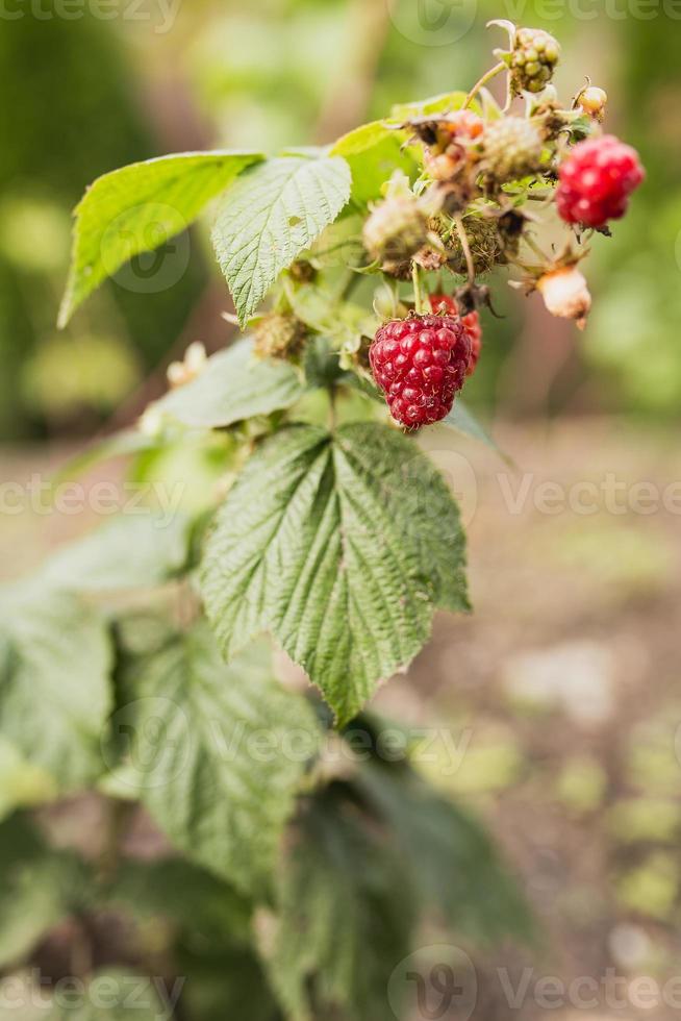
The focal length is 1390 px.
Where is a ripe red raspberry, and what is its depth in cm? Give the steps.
Location: (420, 367)
Endpoints: (410, 428), (429, 316)
Apparent size = √((429 − 410)² + (428 − 316)²) = 114 px
Actual size ≈ 2.0 cm
Distance = focal length × actual size / apparent size = 1390 × 2.0 / 114 = 24.4 cm
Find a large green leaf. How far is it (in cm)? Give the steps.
Location: (336, 556)
Endpoints: (311, 679), (368, 423)
Apparent size = √((368 − 311)² + (679 − 423)²) = 262 px
Actual size ≈ 5.4 cm
Distance = focal length × actual size / apparent size = 1390 × 5.4 / 262 = 28.6 cm
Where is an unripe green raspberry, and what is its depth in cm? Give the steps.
Location: (396, 229)
Endpoints: (376, 258), (415, 197)
Apparent size = √((415 − 376)² + (258 − 197)²) = 72 px
Actual size ≈ 1.2 cm
Distance = focal length × actual size / apparent size = 1390 × 1.2 / 72 = 23.2 cm
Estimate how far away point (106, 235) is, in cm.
28.6
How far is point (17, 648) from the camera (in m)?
0.346
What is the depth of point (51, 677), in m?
0.338
